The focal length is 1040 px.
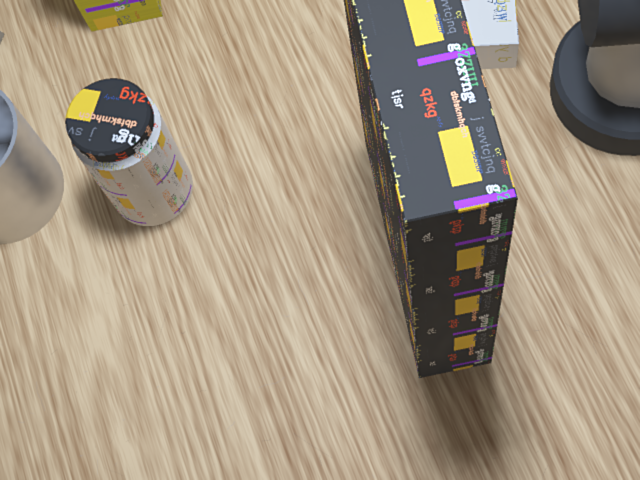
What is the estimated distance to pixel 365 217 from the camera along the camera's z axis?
794 mm

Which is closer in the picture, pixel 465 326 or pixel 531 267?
pixel 465 326

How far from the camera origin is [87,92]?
71.4 centimetres

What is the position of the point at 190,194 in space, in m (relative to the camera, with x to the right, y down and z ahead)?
(-0.101, -0.035, 0.808)

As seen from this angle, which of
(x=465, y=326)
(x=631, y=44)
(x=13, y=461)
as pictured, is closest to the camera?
(x=465, y=326)

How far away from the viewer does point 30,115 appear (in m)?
0.861

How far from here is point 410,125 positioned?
1.616 ft

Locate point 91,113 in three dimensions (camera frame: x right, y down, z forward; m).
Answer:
(-0.156, -0.086, 0.708)

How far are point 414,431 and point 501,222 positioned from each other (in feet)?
0.898

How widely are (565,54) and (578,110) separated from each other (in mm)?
49

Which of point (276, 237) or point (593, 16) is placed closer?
point (593, 16)

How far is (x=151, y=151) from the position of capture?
71.6cm

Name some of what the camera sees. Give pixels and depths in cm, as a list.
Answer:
- box (435, 174): 48.2 cm

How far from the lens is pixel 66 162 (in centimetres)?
84.1

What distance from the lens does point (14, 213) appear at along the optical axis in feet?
2.566

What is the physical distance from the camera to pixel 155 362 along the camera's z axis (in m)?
0.770

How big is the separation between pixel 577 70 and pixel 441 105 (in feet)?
1.061

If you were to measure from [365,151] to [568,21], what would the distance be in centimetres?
19.8
